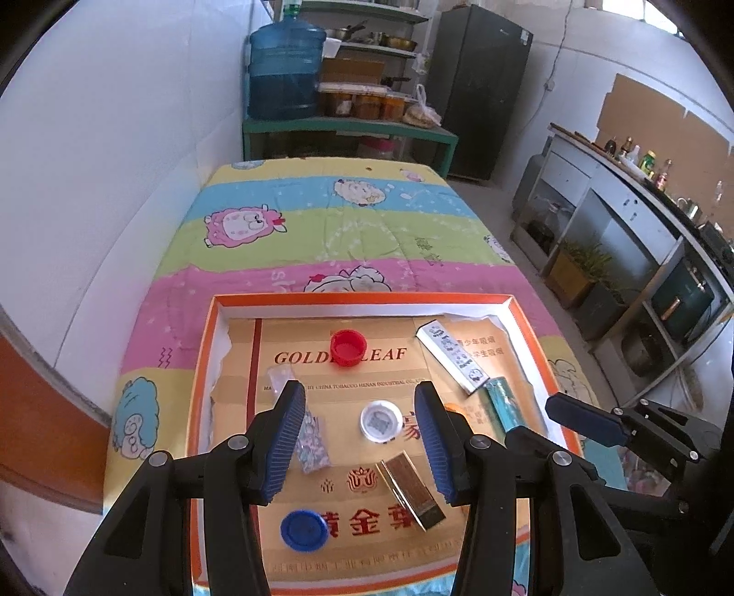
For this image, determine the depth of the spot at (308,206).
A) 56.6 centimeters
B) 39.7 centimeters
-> B
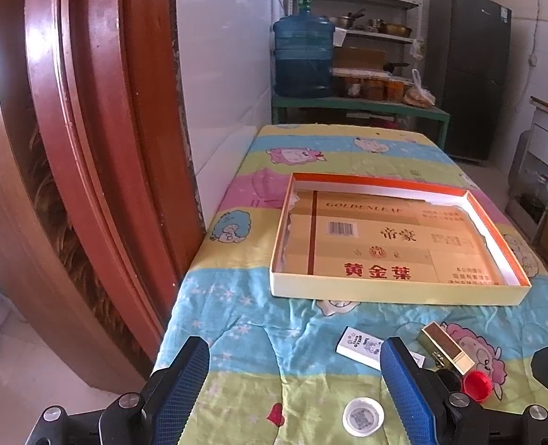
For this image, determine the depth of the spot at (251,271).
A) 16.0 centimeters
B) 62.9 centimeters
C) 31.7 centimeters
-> C
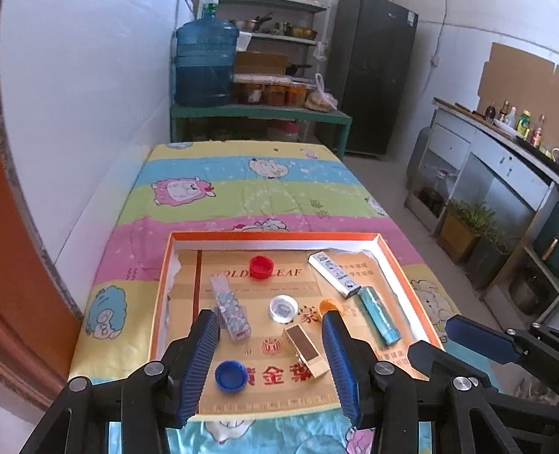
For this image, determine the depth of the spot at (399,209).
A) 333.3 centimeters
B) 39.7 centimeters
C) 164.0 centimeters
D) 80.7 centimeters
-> C
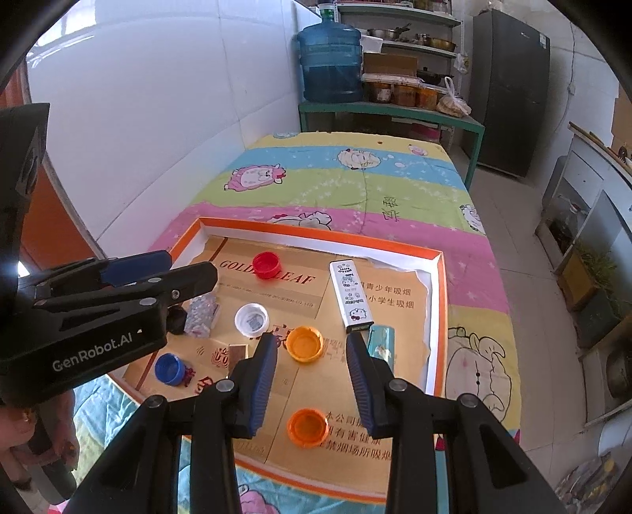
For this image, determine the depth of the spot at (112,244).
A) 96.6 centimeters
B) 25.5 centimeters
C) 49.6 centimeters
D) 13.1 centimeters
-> B
